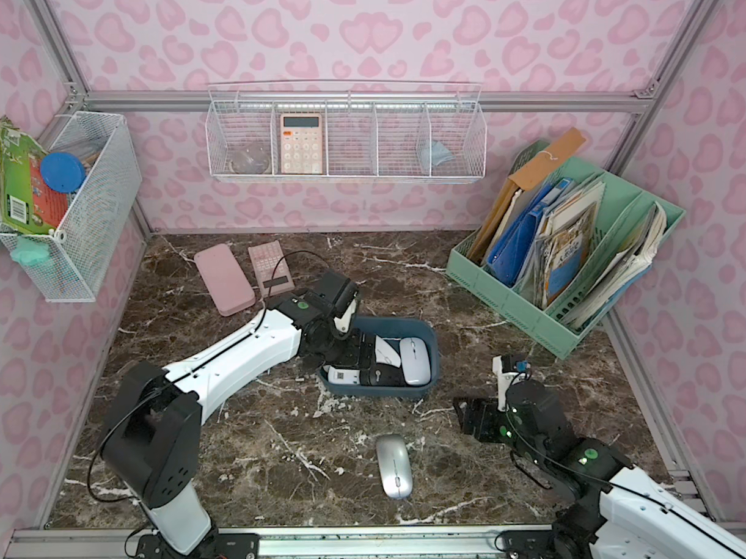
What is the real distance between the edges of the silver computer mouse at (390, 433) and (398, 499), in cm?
11.6
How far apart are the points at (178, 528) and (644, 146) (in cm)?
116.6
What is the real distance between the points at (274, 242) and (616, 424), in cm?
85.6
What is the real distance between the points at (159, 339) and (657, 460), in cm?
102.6
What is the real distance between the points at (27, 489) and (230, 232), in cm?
70.1
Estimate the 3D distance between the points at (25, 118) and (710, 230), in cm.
127.5
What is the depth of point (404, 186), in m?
1.178
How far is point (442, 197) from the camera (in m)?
1.197
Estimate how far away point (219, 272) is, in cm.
112.2
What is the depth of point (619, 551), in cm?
60.3
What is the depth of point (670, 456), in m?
0.873
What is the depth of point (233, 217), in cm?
124.1
